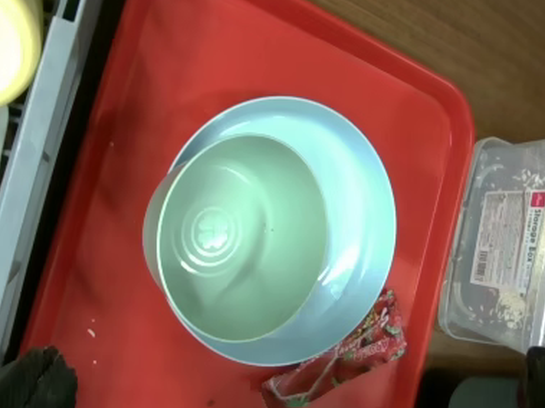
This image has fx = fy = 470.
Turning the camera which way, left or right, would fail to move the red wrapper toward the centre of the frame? left
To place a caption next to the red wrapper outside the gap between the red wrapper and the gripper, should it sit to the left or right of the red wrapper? right
